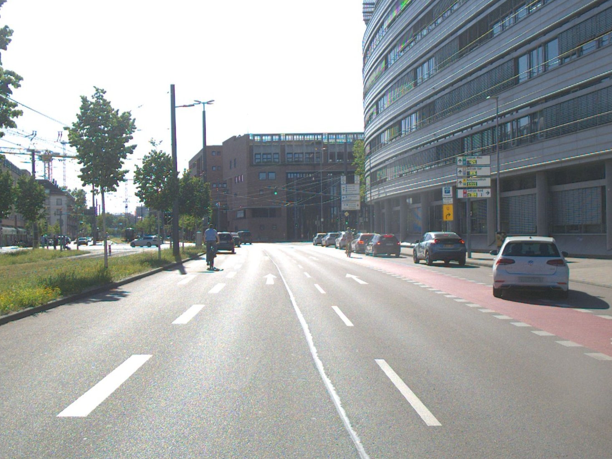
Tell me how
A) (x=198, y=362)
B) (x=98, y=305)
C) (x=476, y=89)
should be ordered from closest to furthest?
1. (x=198, y=362)
2. (x=98, y=305)
3. (x=476, y=89)

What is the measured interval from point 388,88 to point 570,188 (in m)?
29.8

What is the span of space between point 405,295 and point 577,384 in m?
9.36

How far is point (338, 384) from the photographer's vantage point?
23.0 ft

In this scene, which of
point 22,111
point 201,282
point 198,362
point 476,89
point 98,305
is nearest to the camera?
point 198,362

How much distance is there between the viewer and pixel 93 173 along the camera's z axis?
75.1 feet

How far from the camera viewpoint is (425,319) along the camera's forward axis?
1202 cm

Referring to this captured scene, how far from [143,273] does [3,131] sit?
1043 centimetres

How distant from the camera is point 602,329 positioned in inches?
429

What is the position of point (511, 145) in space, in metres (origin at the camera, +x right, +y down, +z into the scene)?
(11.76, -4.59, 38.74)

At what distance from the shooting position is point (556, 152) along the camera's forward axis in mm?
33735

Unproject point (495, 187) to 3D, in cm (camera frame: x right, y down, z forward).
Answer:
(1183, -248, 4230)

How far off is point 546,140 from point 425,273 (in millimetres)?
14379

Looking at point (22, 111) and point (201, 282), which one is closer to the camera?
point (22, 111)

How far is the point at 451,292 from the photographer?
17.2 metres

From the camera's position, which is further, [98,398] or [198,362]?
[198,362]

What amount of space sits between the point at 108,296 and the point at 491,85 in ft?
102

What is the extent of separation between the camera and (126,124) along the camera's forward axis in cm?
2296

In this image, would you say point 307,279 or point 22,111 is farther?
point 307,279

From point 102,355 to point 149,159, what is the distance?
27509mm

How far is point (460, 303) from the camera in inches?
578

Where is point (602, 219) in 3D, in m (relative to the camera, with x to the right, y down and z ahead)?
(14.10, -0.47, 32.31)

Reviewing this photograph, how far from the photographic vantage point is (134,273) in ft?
75.8
